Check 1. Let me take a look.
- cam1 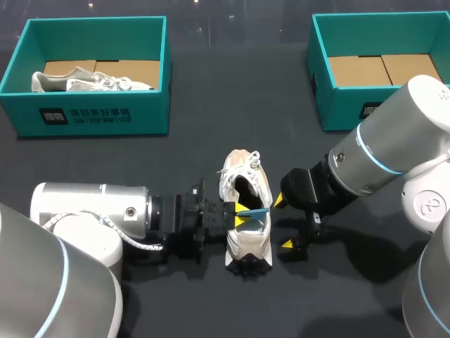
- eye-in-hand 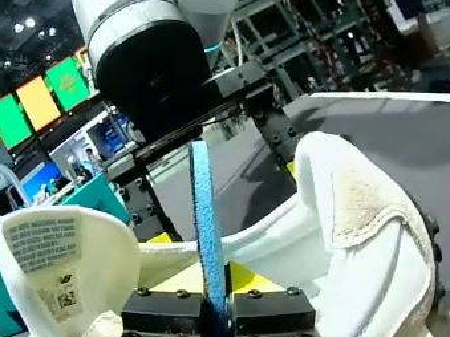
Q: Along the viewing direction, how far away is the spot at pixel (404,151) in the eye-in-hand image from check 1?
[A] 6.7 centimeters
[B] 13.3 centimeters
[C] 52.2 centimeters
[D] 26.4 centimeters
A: [D]
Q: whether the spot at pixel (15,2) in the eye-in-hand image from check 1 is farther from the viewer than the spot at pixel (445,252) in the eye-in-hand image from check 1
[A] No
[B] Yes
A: [B]
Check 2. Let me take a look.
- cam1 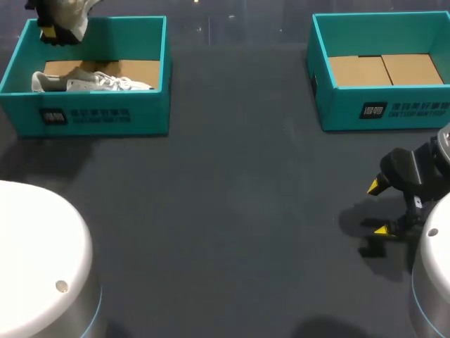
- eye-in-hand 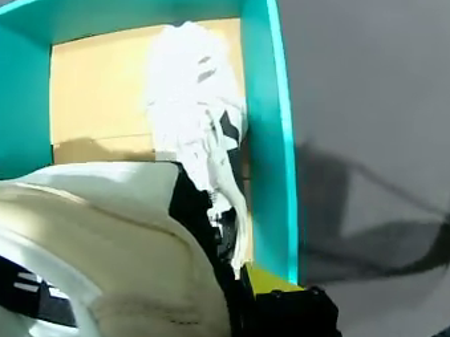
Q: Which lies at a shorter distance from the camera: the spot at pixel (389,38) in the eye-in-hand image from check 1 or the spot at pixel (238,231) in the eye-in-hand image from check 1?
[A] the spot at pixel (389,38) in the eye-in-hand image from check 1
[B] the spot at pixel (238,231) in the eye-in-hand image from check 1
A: [B]
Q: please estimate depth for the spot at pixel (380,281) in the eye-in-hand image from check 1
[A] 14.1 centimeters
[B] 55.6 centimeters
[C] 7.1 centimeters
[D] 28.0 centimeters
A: [C]
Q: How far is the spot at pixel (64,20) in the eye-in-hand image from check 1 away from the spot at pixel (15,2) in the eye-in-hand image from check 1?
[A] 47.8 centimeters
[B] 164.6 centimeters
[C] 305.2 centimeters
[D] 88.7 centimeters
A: [B]
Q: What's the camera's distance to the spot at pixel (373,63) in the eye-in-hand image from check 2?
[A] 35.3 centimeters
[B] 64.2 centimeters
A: [A]
